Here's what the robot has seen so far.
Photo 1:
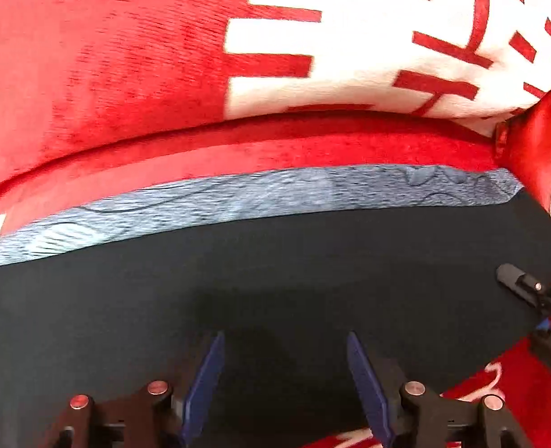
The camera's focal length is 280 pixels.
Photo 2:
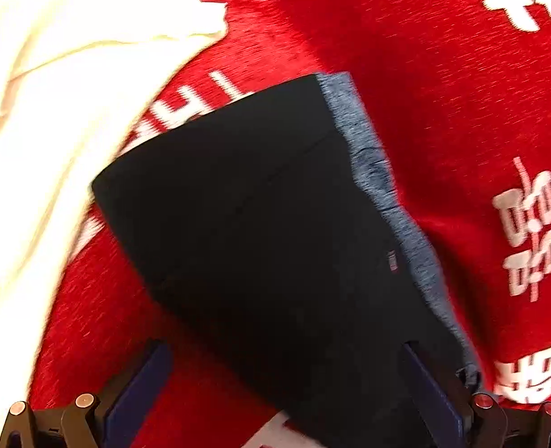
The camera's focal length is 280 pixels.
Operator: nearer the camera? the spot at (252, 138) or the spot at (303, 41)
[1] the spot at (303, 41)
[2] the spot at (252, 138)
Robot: [2]
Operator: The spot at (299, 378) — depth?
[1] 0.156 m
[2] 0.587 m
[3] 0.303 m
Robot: [1]
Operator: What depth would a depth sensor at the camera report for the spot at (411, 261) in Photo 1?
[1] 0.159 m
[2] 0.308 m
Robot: [1]
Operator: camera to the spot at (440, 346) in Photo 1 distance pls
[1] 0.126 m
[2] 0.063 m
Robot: [1]
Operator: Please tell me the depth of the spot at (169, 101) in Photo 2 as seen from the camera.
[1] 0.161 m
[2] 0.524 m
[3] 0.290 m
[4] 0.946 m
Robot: [1]
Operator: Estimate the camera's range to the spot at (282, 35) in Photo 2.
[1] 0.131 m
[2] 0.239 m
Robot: [2]
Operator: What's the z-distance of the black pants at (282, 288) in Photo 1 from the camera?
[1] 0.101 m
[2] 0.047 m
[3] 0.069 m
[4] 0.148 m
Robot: [4]
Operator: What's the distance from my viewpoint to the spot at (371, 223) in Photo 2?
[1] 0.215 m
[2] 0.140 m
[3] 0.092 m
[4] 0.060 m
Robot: [1]
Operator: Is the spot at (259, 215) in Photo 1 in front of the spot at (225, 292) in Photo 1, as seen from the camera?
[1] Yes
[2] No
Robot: [2]
